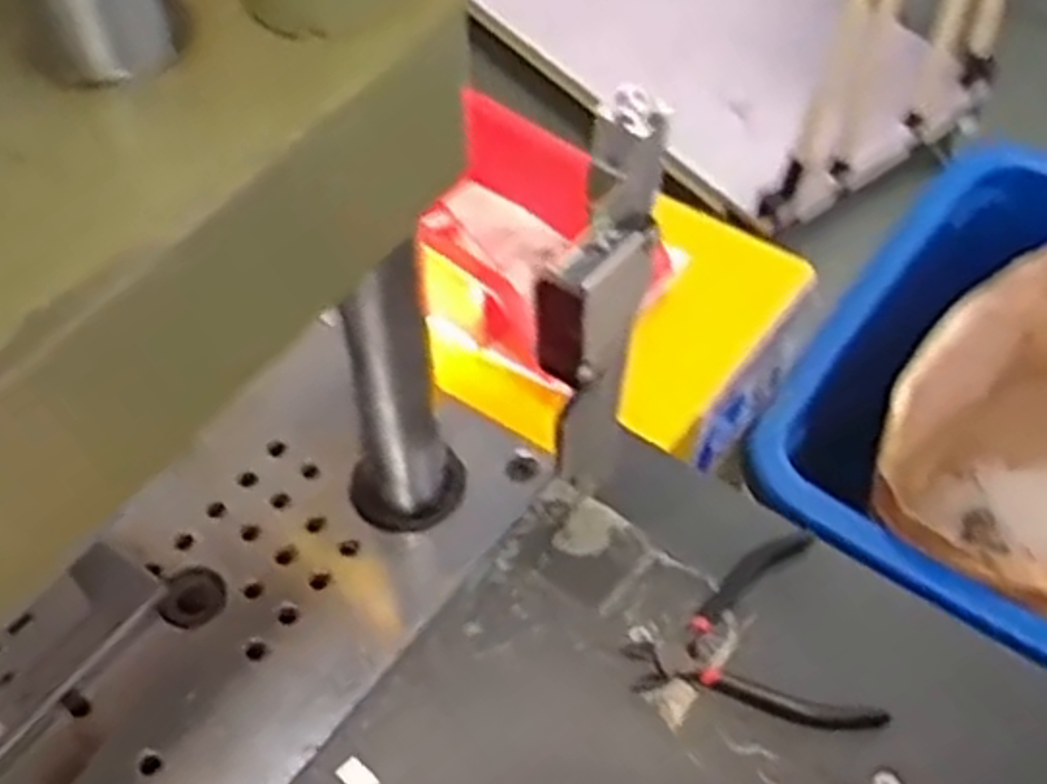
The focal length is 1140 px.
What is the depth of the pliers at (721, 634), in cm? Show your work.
Edges: (624, 647), (891, 717)
Actual span across the view: about 13.5 cm
Apparent span = sqrt((891 - 624)^2 + (717 - 647)^2) = 276 px
Distance = focal length * actual span / apparent span = 1140 * 13.5 / 276 = 55.8 cm
